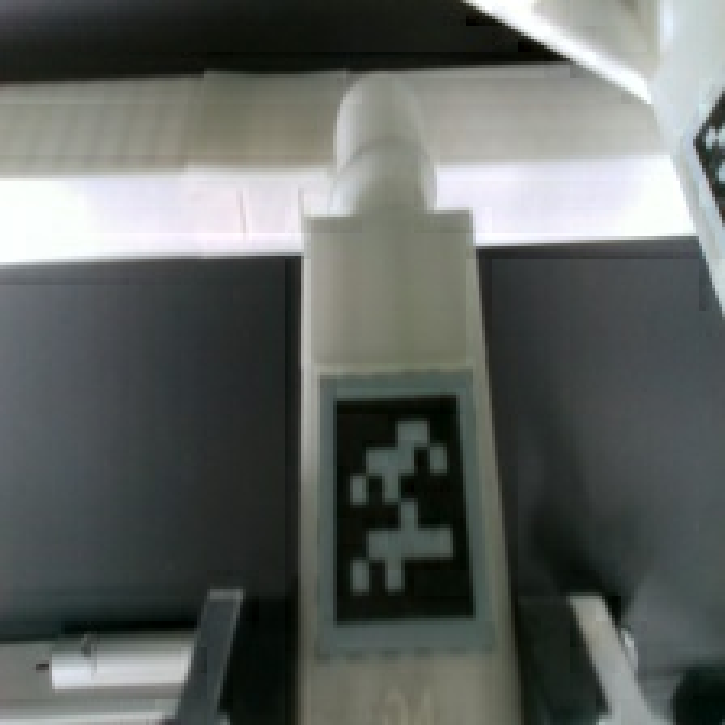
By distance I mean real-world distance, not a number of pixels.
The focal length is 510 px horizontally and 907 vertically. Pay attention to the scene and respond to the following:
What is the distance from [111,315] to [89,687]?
0.206 m

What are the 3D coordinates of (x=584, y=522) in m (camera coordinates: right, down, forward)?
(0.138, 0.060, 0.327)

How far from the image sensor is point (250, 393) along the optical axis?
0.864 ft

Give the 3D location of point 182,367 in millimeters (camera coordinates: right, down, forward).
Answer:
(-92, 3, 254)

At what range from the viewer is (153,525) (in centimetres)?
31.7

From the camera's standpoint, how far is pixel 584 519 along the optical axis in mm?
325

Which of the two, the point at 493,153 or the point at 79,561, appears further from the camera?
the point at 79,561

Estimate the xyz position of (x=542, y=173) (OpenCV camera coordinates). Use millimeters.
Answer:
(57, -34, 168)

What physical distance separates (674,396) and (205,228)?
24.1 cm

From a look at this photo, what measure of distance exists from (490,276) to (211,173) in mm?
125

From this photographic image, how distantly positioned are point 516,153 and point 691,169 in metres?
0.050

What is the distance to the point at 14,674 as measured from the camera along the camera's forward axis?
0.367 meters

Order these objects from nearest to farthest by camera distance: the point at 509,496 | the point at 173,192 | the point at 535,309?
the point at 173,192
the point at 535,309
the point at 509,496

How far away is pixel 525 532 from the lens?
331 millimetres

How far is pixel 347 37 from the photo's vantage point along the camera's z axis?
0.586ft

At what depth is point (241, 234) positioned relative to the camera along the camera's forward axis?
175 mm

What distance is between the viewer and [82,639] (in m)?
0.369

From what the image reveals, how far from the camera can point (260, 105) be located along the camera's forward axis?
0.177m

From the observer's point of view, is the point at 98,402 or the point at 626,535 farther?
the point at 626,535

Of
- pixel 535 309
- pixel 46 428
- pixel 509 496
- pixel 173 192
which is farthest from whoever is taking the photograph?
pixel 509 496

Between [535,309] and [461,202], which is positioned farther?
[535,309]

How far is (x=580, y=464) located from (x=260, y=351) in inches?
7.32

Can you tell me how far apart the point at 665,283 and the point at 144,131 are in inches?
8.69
